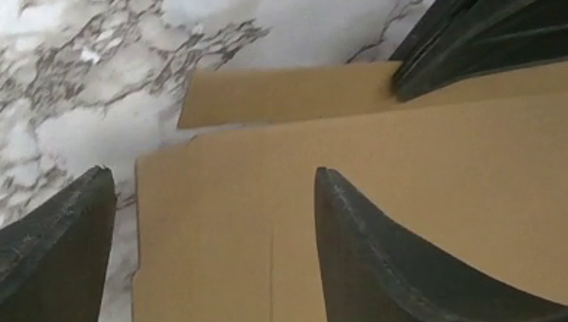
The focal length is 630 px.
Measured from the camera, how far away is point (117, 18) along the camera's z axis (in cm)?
28.8

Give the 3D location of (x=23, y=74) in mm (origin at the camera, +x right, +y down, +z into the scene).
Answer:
(-117, -39, 270)

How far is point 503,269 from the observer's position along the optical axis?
1.038ft

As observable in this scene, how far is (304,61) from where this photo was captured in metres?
0.330

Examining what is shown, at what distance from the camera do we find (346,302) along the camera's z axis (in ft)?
0.363

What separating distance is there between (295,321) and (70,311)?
17.0cm

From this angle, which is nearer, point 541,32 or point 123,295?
point 541,32

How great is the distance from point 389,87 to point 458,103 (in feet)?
0.147

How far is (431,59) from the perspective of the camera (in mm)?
242

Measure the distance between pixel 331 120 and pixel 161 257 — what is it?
8.7 cm

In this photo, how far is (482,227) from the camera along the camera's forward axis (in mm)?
306

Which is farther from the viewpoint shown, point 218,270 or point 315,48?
point 315,48

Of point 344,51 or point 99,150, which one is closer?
point 99,150

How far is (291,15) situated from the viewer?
32.7cm

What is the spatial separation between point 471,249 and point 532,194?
0.143ft

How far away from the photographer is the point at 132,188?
0.292 m

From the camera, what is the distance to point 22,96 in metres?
0.270

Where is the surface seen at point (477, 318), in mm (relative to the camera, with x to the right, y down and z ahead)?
(20, 16, 67)

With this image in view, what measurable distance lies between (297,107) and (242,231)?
5.3cm

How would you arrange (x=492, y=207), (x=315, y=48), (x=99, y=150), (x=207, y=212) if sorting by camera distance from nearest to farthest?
(x=207, y=212)
(x=99, y=150)
(x=492, y=207)
(x=315, y=48)

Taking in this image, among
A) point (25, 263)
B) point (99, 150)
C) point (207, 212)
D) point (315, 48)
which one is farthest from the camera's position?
point (315, 48)

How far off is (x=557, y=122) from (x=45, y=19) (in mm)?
252

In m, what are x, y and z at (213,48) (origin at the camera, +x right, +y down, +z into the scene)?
(-0.036, -0.057, 0.309)
